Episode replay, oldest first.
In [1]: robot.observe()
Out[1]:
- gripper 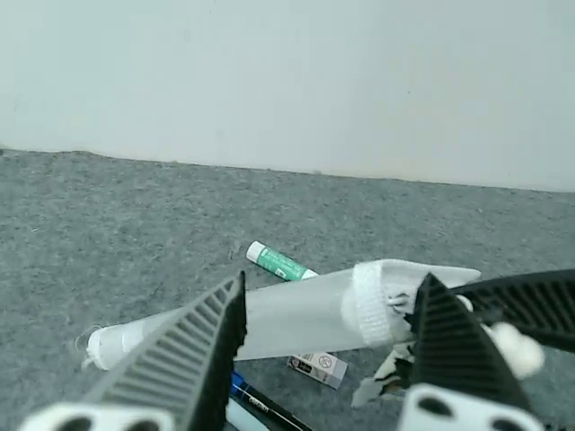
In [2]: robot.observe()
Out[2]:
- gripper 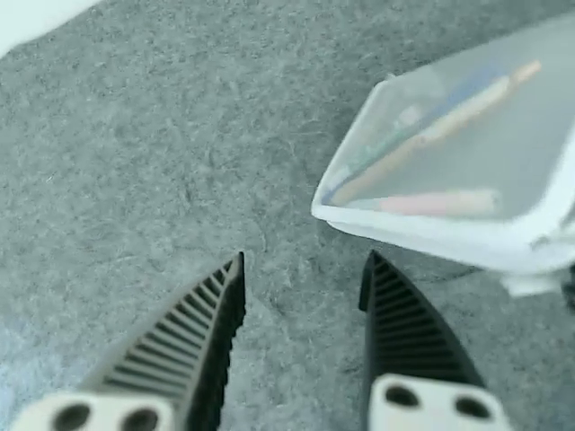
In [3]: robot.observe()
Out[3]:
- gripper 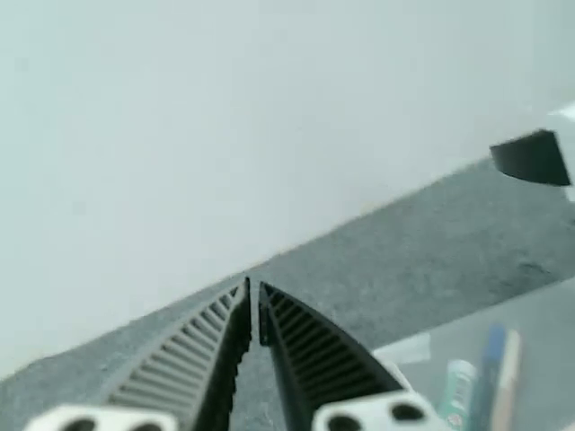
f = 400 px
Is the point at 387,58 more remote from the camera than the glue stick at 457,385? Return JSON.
{"estimate": true}
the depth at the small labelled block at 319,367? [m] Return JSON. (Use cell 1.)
{"estimate_m": 0.289}
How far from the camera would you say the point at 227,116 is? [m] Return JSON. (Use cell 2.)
{"estimate_m": 0.340}
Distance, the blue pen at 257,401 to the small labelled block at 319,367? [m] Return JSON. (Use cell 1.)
{"estimate_m": 0.050}
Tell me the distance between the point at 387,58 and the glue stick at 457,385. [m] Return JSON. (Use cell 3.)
{"estimate_m": 0.381}
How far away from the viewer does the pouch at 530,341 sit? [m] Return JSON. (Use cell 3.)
{"estimate_m": 0.283}
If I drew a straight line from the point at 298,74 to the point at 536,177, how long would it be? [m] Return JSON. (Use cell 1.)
{"estimate_m": 0.412}
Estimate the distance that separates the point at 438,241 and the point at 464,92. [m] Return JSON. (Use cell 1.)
{"estimate_m": 0.228}
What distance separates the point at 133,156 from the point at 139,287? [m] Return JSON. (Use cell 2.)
{"estimate_m": 0.114}
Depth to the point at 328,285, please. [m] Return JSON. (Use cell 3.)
{"estimate_m": 0.378}
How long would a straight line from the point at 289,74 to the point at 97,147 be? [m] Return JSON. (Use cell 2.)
{"estimate_m": 0.183}
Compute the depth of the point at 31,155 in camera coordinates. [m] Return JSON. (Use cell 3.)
{"estimate_m": 0.398}
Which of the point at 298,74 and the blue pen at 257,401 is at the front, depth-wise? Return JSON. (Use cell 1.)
{"estimate": "blue pen at 257,401"}
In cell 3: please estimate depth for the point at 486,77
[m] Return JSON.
{"estimate_m": 0.554}
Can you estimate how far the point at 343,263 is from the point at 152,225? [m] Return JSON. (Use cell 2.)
{"estimate_m": 0.164}
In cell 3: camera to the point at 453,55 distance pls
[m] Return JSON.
{"estimate_m": 0.522}
